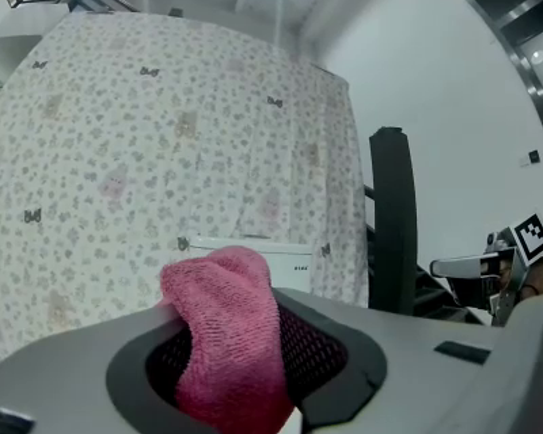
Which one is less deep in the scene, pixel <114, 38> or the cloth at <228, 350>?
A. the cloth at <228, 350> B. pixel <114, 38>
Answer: A
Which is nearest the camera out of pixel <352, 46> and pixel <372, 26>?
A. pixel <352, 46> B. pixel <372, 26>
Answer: B
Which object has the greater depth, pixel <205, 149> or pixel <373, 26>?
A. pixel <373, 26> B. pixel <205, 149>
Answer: A
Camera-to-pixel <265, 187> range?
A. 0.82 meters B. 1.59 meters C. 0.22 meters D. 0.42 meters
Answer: A
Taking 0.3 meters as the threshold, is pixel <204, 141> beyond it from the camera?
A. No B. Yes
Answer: B
